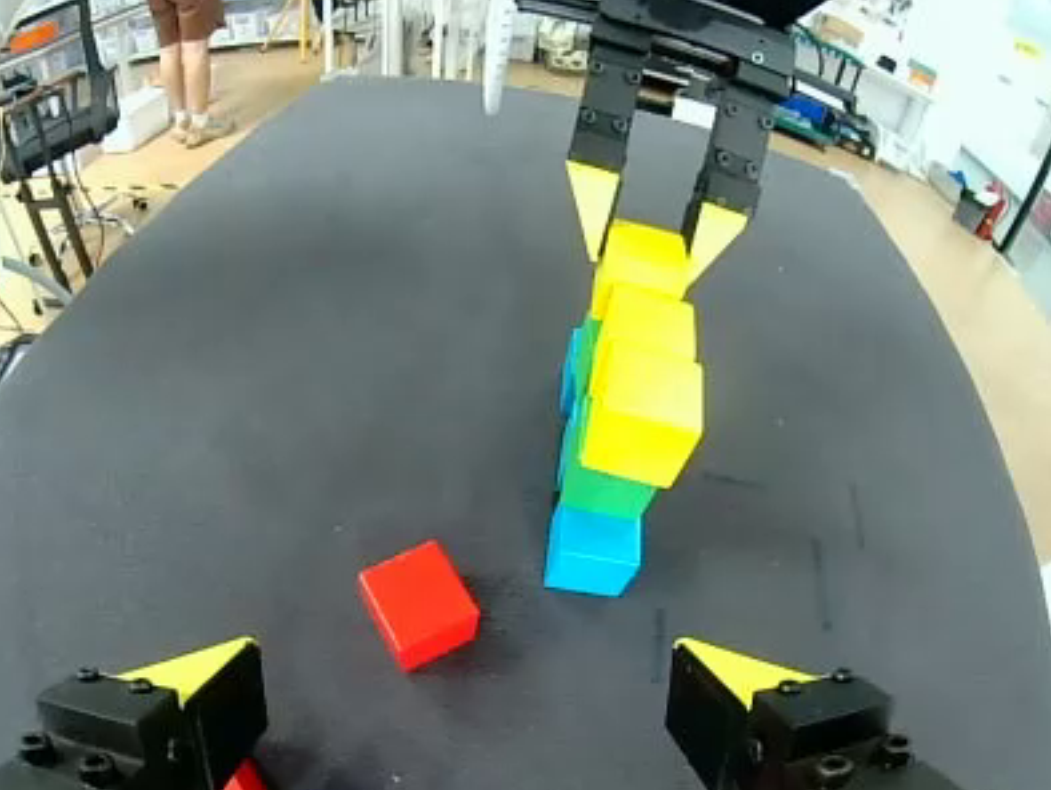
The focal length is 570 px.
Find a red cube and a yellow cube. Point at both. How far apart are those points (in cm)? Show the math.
Red cube: pixel (425, 615), depth ~ 17.4 cm
Yellow cube: pixel (644, 404), depth ~ 15.6 cm
Gap in the image plane ~ 9.2 cm
Depth gap = 17.4 - 15.6 = 1.8 cm
Straight-line distance = sqrt(gap in the image plane**2 + depth gap**2) = sqrt(9.2**2 + 1.8**2) = 9.4 cm
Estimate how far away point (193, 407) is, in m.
0.255
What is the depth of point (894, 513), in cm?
24.5
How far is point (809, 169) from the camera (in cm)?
54.7
